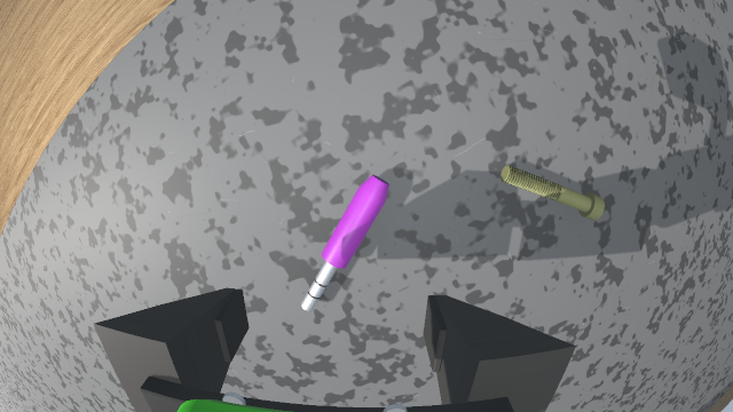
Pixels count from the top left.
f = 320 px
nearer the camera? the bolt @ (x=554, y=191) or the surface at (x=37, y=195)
the bolt @ (x=554, y=191)
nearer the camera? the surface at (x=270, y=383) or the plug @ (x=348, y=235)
the plug @ (x=348, y=235)
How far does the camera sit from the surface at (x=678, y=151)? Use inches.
5.0 inches
